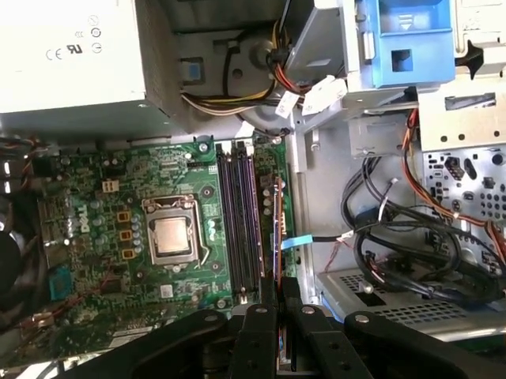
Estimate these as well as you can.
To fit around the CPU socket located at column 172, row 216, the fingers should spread 5.0 cm.
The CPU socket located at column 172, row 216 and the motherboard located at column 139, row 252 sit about 4.7 cm from each other.
